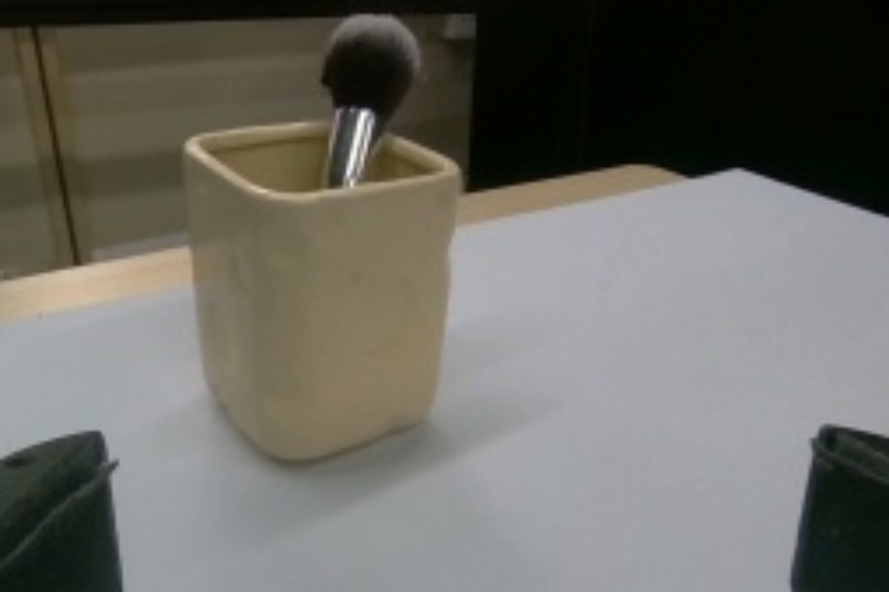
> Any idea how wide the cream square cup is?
Probably around 9.4 centimetres.
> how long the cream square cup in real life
Around 13.2 centimetres, longest side.
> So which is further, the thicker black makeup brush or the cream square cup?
That's the thicker black makeup brush.
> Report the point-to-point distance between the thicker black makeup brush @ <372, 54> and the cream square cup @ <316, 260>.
It's about 9.4 centimetres.
